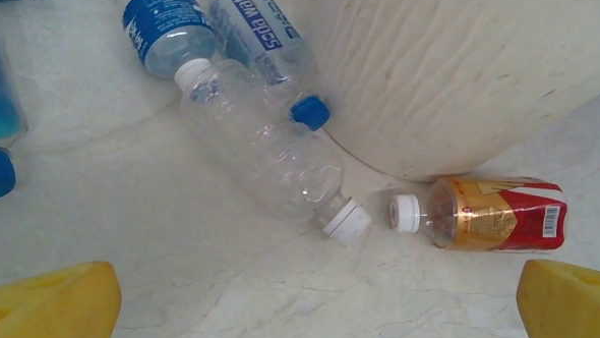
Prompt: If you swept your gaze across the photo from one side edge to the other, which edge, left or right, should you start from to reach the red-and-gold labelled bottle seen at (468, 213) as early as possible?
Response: right

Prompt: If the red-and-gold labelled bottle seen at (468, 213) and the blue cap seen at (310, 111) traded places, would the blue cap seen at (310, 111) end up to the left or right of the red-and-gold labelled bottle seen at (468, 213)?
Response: right

